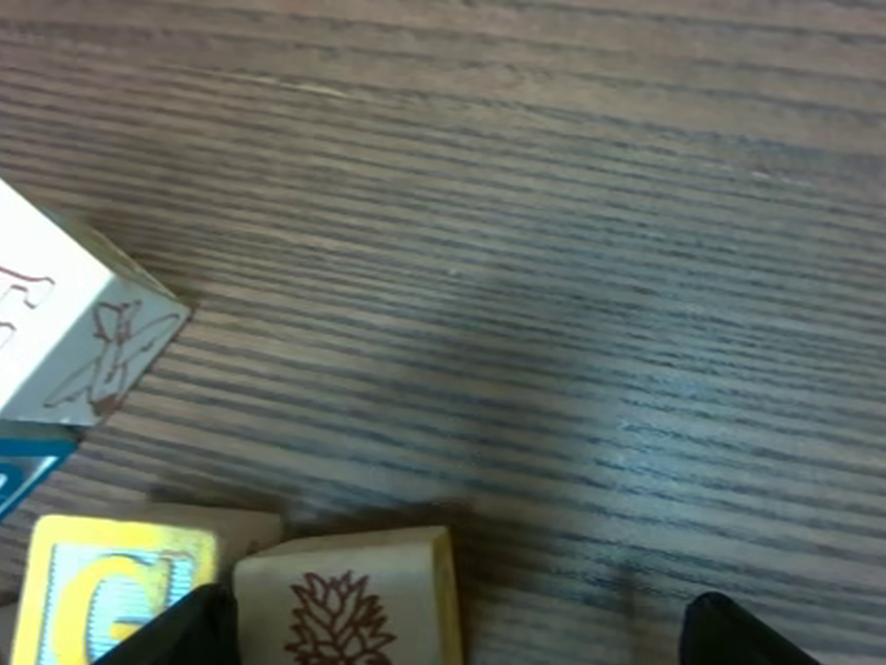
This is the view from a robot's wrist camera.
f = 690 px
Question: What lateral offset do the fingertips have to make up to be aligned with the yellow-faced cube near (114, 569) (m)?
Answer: 0.055 metres left

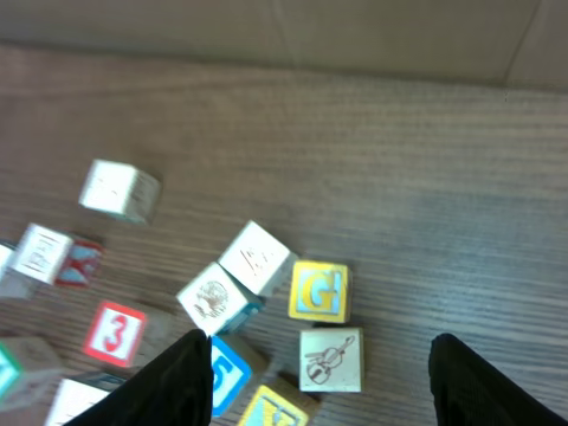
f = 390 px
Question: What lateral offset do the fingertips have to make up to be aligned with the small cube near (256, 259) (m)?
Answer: 0.042 metres left

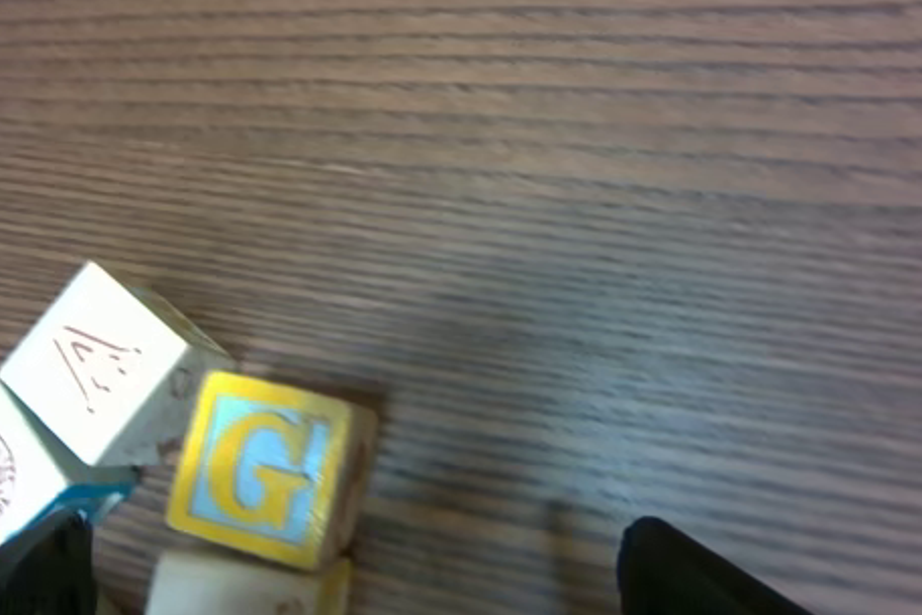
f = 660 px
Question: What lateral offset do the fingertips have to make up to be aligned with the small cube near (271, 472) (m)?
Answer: 0.018 metres left

